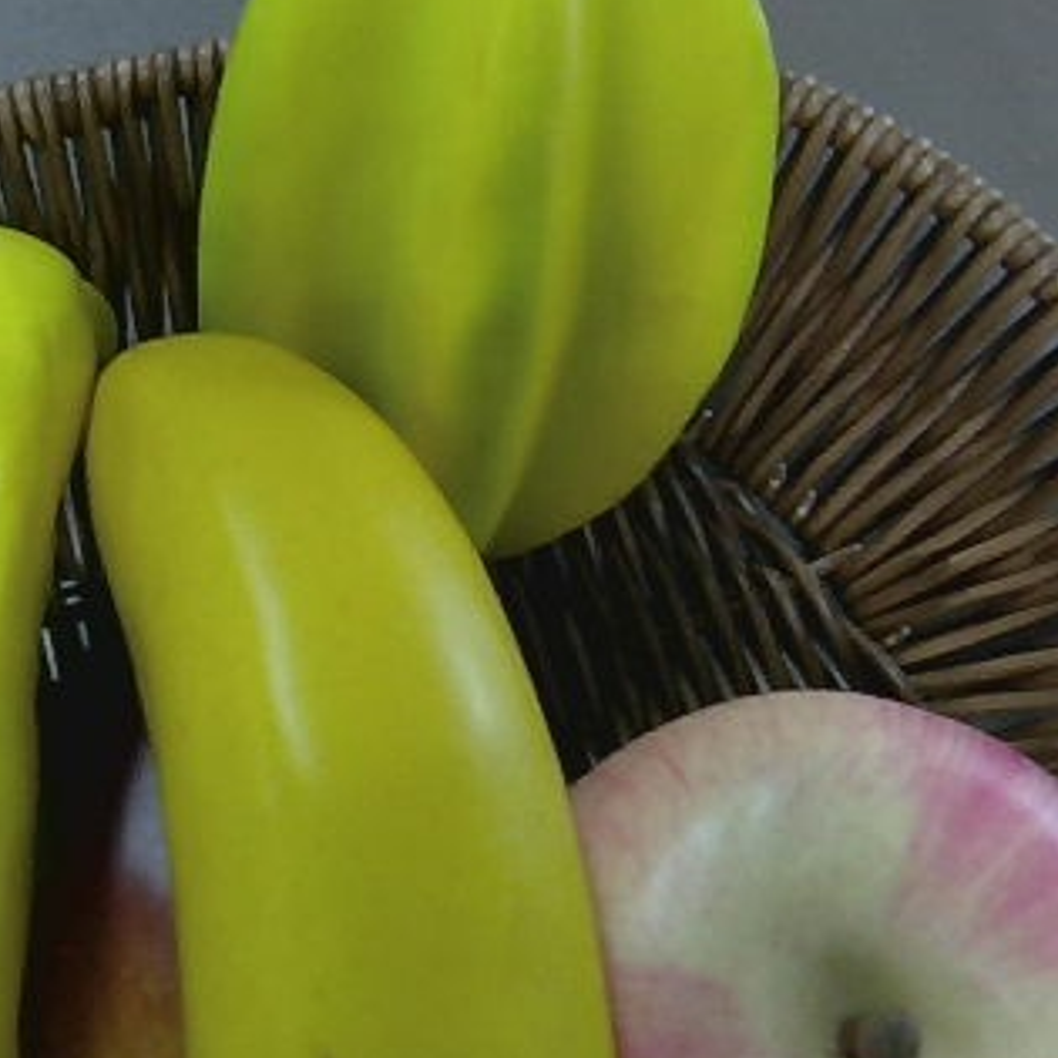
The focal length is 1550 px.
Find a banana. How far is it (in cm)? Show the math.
Position in the image: (394, 985)
Edges: (178, 910), (578, 855)
Apparent size = sqrt((578 - 178)^2 + (910 - 855)^2) = 404 px
Real size ≈ 4.0 cm
Depth = focal length * real size / apparent size = 1550 * 4.0 / 404 = 15.3 cm
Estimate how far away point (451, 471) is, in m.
0.195
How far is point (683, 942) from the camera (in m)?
0.161
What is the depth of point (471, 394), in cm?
18.8
